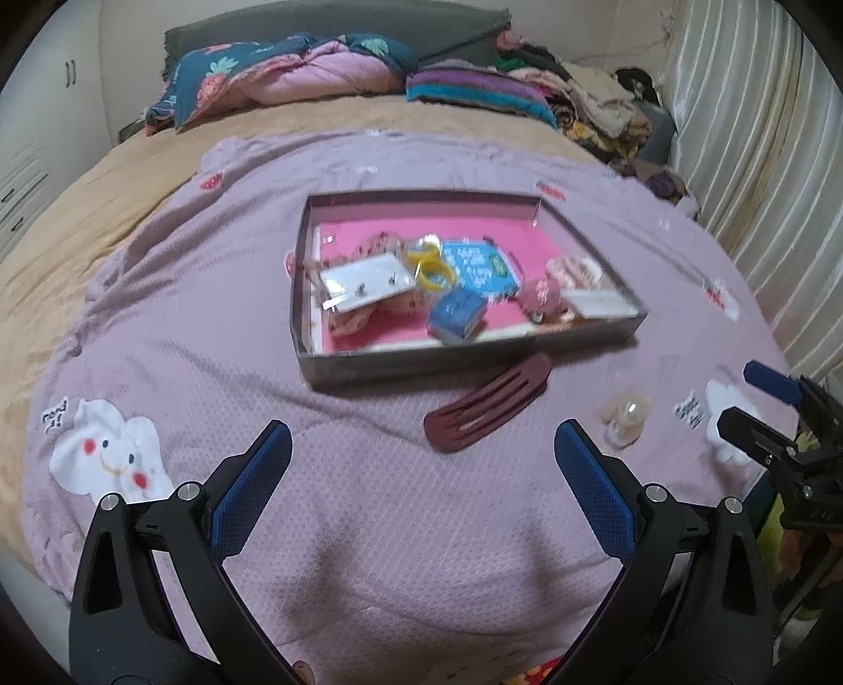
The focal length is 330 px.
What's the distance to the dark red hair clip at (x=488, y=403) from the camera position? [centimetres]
~21.8 centimetres

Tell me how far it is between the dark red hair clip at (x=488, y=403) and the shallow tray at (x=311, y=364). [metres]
~0.120 metres

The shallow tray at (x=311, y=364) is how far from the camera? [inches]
~7.5 inches

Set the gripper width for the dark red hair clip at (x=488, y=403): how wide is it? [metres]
~0.031 metres

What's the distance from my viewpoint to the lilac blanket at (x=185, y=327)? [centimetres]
~22.8 centimetres

